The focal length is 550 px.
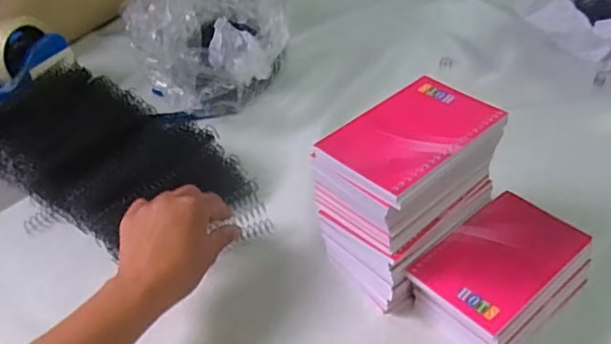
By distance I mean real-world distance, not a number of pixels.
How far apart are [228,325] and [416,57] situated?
1.593ft

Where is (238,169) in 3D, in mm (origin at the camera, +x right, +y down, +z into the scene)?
(-72, -3, 585)

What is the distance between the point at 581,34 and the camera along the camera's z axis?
2.379ft

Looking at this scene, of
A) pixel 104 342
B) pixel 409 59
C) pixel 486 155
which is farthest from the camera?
pixel 409 59

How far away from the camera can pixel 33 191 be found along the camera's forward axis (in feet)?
1.853

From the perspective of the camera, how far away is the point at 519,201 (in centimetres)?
48.5

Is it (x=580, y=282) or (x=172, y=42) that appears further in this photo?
(x=172, y=42)

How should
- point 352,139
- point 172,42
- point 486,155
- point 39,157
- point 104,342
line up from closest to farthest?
point 104,342 → point 352,139 → point 486,155 → point 39,157 → point 172,42

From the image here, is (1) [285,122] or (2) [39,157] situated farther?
(1) [285,122]

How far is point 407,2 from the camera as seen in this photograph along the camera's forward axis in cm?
96.8

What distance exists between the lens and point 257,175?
1.955 ft

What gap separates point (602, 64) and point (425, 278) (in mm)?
472

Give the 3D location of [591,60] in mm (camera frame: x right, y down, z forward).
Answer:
(371, -145, 731)

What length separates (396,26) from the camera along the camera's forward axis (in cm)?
90.3

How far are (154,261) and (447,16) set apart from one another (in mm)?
695

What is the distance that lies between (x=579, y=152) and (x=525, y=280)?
0.961 ft

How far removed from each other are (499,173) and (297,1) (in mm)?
511

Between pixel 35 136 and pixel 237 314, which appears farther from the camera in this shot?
pixel 35 136

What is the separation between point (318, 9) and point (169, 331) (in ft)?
2.180

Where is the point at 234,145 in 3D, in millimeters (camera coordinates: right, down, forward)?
(-83, -31, 639)

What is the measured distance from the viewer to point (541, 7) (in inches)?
29.53

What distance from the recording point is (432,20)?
913 millimetres

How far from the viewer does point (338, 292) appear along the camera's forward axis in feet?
1.590
